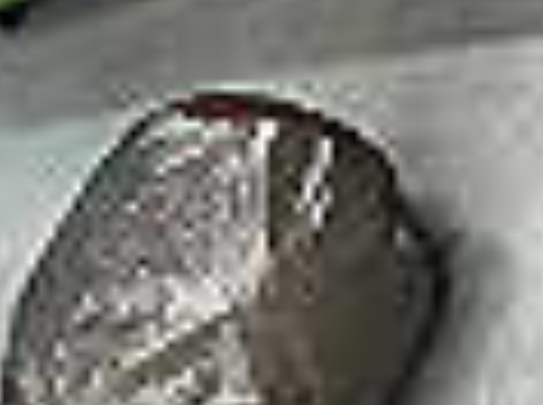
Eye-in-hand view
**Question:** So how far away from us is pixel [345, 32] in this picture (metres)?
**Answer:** 0.819 metres

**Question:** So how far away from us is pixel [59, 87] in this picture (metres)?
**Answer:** 1.196 metres

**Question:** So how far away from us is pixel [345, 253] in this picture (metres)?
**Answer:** 0.541 metres

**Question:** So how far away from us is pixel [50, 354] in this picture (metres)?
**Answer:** 0.603 metres

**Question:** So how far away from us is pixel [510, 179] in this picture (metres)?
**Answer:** 0.626 metres

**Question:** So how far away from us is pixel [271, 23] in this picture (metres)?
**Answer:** 0.909 metres

